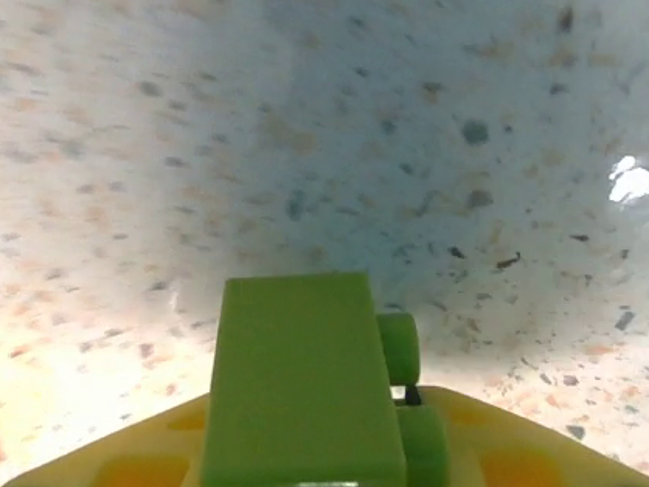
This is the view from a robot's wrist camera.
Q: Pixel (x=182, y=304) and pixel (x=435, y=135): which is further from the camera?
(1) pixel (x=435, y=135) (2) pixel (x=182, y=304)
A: (2) pixel (x=182, y=304)
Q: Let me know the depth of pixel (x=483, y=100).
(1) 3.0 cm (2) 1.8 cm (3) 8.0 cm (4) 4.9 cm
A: (3) 8.0 cm
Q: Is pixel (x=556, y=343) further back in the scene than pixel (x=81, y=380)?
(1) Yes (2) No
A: (2) No
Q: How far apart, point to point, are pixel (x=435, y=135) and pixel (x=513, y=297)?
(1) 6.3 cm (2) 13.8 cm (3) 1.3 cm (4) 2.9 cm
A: (4) 2.9 cm
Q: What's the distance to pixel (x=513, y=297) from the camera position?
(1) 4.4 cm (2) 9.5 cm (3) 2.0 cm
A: (2) 9.5 cm
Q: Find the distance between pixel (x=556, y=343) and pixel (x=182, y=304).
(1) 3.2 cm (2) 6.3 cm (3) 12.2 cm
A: (2) 6.3 cm
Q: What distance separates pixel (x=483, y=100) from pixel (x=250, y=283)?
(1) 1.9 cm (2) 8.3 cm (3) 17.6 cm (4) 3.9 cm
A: (4) 3.9 cm
